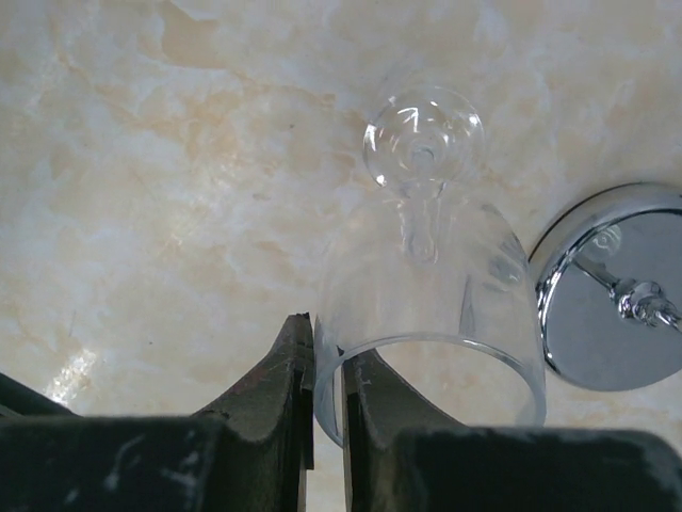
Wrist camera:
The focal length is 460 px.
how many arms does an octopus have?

eight

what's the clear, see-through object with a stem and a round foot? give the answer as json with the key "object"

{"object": "wine glass"}

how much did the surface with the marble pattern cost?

i can't tell what it cost from a photo.

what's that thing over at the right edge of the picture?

a shiny round metal base with a rod

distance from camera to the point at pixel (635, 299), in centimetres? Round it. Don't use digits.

twenty-nine centimetres

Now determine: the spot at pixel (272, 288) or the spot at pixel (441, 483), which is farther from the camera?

the spot at pixel (272, 288)

